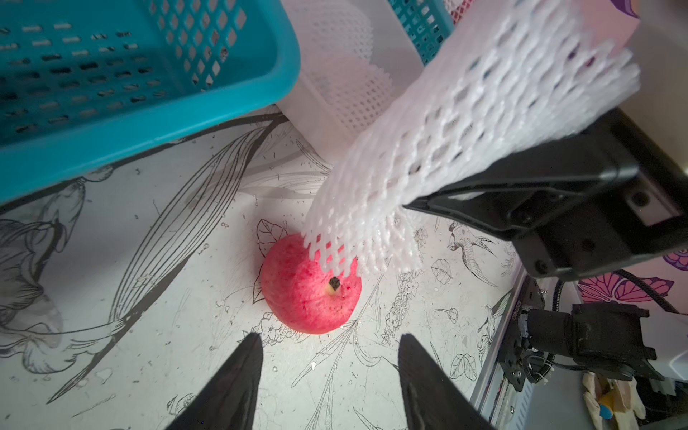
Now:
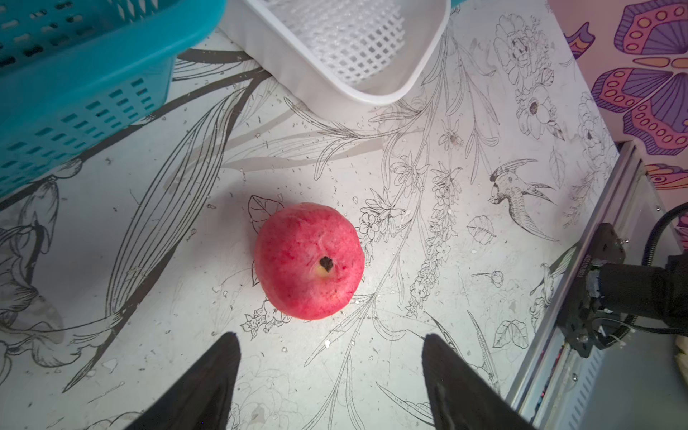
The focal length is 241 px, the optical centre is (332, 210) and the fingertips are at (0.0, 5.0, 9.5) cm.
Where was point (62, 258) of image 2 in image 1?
[76, 259]
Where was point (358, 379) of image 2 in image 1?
[337, 403]
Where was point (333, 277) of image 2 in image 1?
[339, 295]
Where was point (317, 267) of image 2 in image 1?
[327, 285]
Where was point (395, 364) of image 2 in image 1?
[370, 389]
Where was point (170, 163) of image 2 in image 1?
[193, 181]
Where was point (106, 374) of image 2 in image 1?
[97, 385]
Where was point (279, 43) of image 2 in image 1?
[308, 101]
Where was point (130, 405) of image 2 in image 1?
[117, 421]
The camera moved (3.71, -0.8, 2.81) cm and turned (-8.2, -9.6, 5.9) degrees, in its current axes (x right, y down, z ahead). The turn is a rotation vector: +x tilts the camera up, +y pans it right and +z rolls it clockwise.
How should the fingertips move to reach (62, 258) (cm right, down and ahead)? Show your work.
Same point in image 1: (76, 259)
Lens distortion: small
Without the rotation = (76, 259) rotated by (8.2, 9.6, -5.9) degrees = (157, 240)
Parallax in x = 157 − 62 = 95 px
Pixels from centre = 157 − 332 = -175 px
Depth = (focal length × move right − pixels from centre × move ahead) / parallax = (241 × 3.71 − (-175) × 2.81) / 95 = (894.11 − (-491.75)) / 95 = 1385.86 / 95 = 14.6 cm
Right of the camera ≈ -16.4 cm
Down from the camera ≈ 2.7 cm
From the fingertips = (right, down, depth) − fingertips = (-16.4, 2.7, 14.6) − (0.0, 5.0, 9.5) = (-16.4, -2.3, 5.1) cm
If I closed now, would that point be between the fingertips? no
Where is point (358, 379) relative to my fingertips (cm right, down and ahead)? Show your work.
Same point in image 1: (337, 403)
Lens distortion: small
Without the rotation = (337, 403) rotated by (8.2, 9.6, -5.9) degrees = (392, 352)
Parallax in x = 392 − 358 = 34 px
Pixels from centre = 392 − 332 = 60 px
Depth = (focal length × move right − pixels from centre × move ahead) / parallax = (241 × 3.71 − 60 × 2.81) / 34 = (894.11 − 168.6) / 34 = 725.51 / 34 = 21.3 cm
Right of the camera ≈ 2.3 cm
Down from the camera ≈ 14.0 cm
From the fingertips = (right, down, depth) − fingertips = (2.3, 14.0, 21.3) − (0.0, 5.0, 9.5) = (2.3, 9.0, 11.8) cm
If I closed now, would that point be between the fingertips? no
